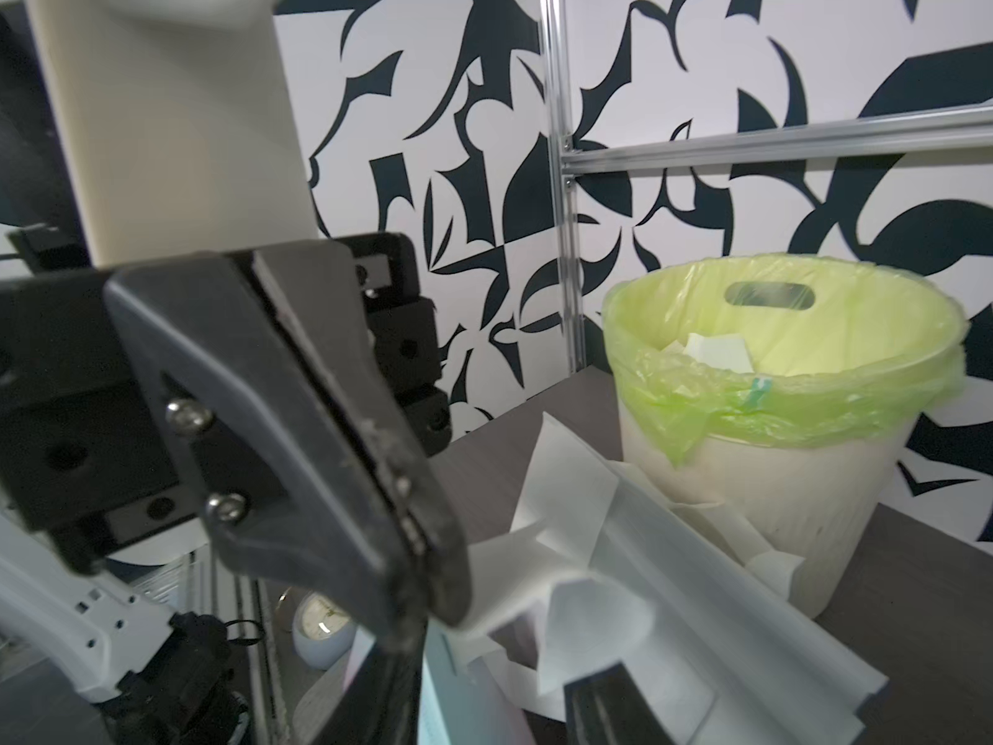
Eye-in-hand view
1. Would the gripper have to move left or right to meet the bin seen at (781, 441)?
Right
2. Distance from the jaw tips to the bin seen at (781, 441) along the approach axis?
Approx. 6.9 inches
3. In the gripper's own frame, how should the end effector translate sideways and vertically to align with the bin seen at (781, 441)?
Right 7.4 inches, down 3.0 inches
